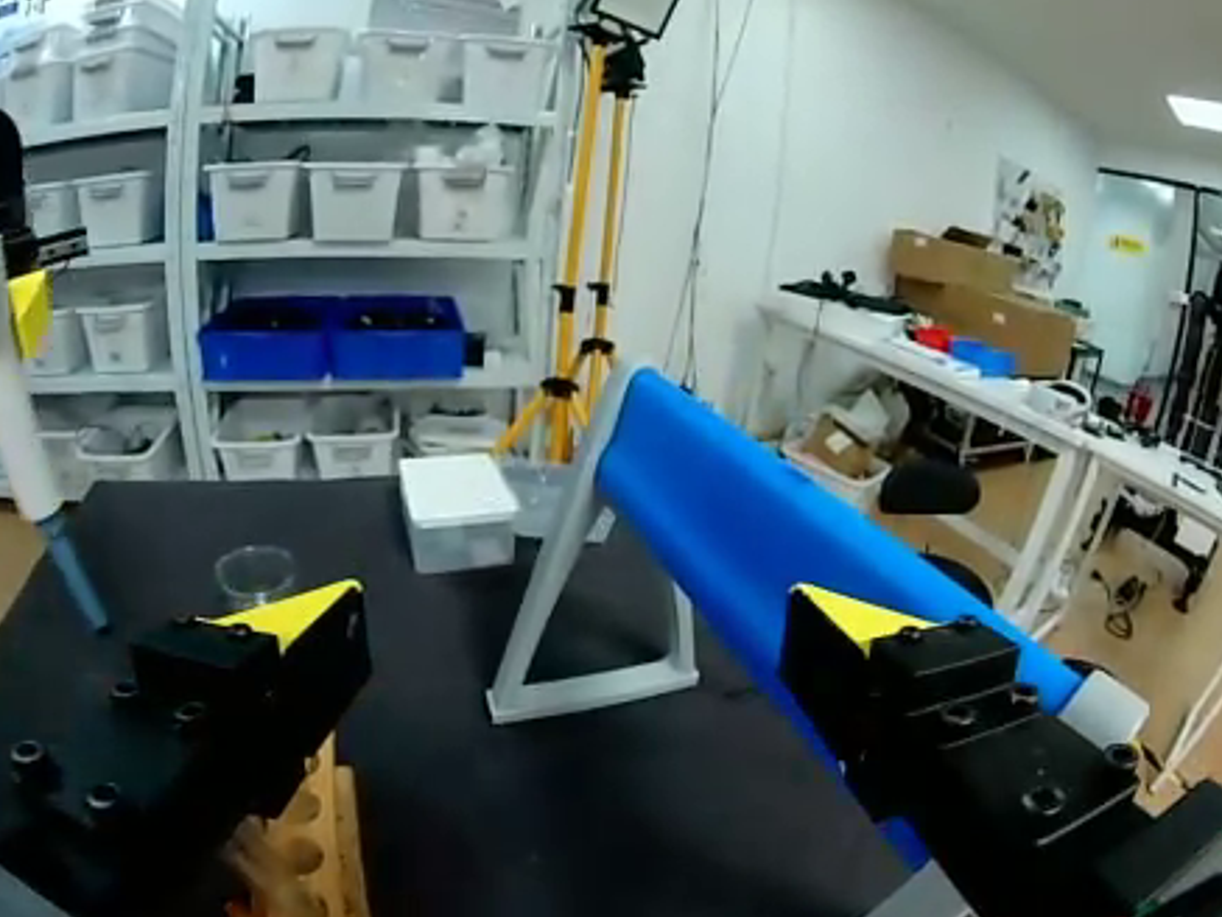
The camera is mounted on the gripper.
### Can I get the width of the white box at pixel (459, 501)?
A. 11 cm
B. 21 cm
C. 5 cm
A.

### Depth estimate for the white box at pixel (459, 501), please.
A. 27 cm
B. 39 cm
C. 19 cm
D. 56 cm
D.

